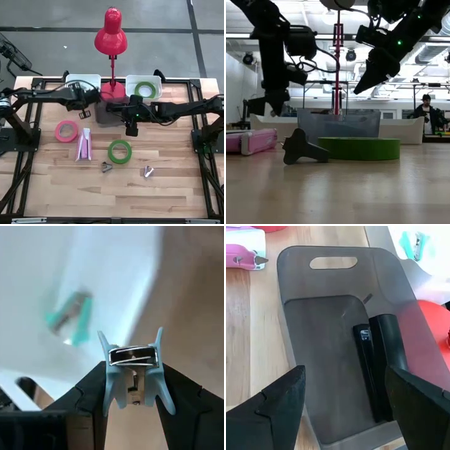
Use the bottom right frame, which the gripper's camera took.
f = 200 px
The axial distance from the jaws to the grey tray at pixel (332, 307) is 6.9 in.
Measured sideways from the fingers, the position of the grey tray at pixel (332, 307) is 0.3 in to the left.
